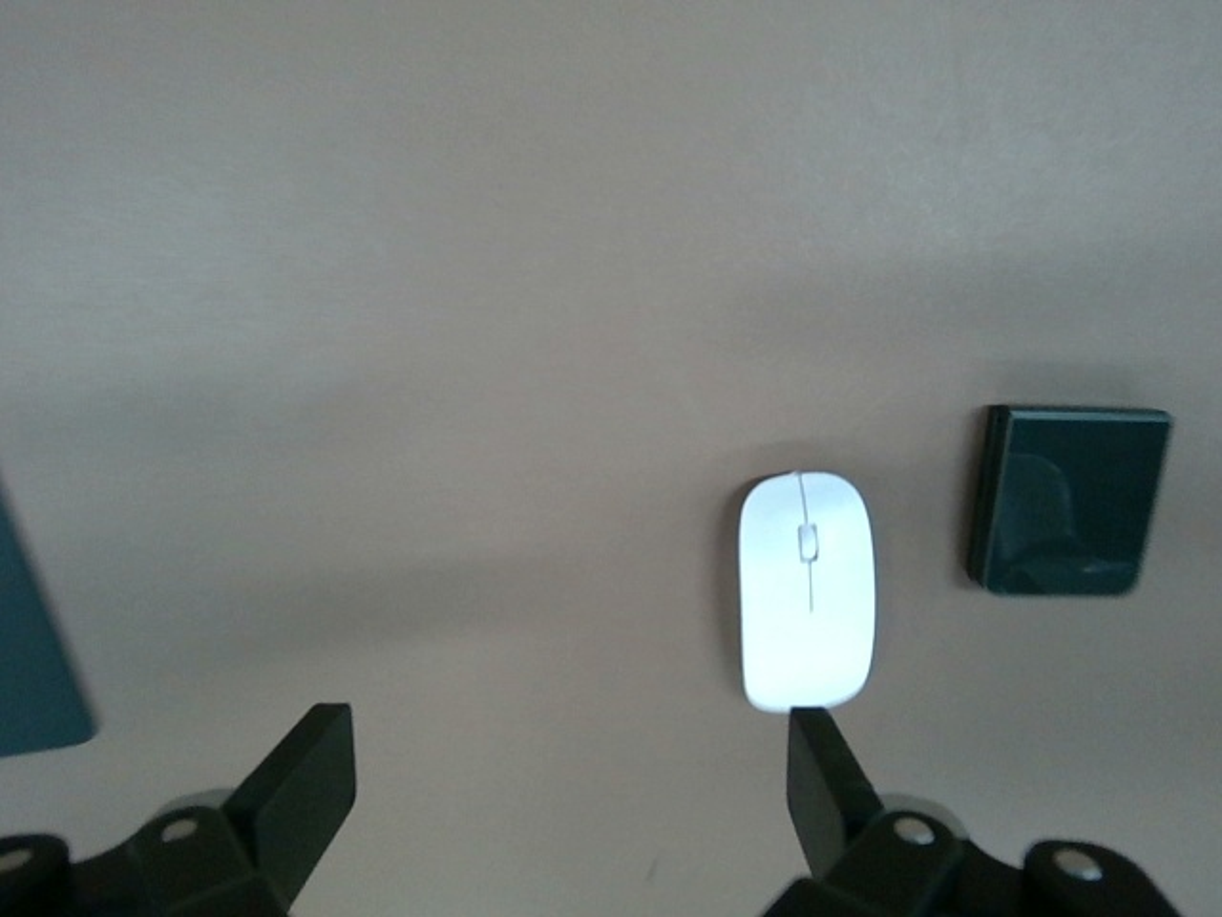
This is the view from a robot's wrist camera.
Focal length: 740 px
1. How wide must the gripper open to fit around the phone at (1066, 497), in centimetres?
7.7
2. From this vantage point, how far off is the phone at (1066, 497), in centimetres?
31.7
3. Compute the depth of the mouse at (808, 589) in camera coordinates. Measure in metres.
0.310
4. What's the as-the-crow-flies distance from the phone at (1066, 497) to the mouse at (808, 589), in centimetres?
12.0
